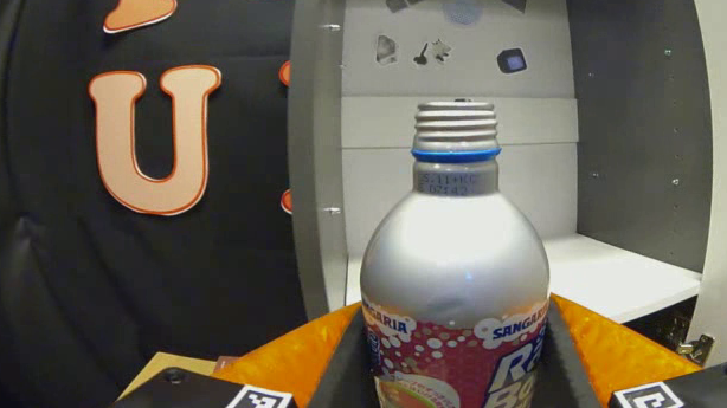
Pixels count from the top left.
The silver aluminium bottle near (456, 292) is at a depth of 3.8 in.
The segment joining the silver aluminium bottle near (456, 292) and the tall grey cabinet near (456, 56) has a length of 17.9 in.
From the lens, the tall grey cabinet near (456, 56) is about 18.2 in away.
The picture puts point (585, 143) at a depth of 18.3 in.
